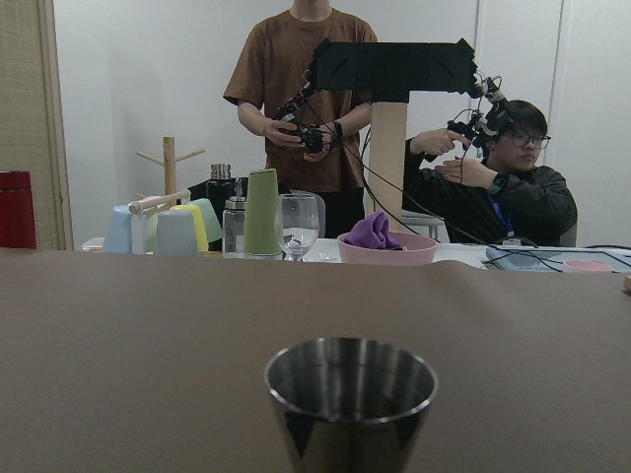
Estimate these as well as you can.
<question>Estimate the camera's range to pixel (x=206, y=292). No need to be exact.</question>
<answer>Looks like 55 centimeters.</answer>
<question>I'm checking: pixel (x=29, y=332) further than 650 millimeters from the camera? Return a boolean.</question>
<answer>False</answer>
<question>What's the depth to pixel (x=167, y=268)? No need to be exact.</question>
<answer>65 centimeters or so.</answer>
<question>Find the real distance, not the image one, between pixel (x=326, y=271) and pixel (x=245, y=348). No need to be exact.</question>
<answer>Best guess: 26 centimeters.</answer>
